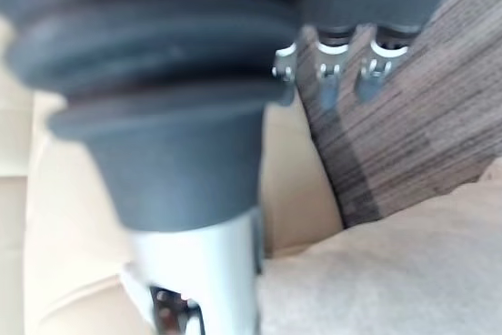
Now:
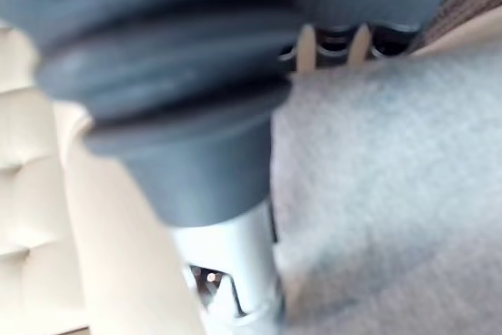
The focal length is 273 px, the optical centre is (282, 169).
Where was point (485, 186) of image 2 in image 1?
out of view
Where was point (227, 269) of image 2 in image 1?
on the gripper
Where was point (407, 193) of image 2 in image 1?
out of view
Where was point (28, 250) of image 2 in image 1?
out of view
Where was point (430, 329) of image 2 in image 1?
out of view
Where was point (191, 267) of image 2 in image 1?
on the gripper
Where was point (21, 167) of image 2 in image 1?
out of view
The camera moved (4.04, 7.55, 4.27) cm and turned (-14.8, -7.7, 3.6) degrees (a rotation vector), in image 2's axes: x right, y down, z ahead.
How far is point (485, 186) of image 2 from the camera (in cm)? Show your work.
Match in image 1: out of view, so can't triangulate
Estimated depth ≈ 9.0 cm
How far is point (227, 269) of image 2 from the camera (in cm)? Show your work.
Match in image 1: it moves with the camera, so can't triangulate
Estimated depth ≈ 5.3 cm
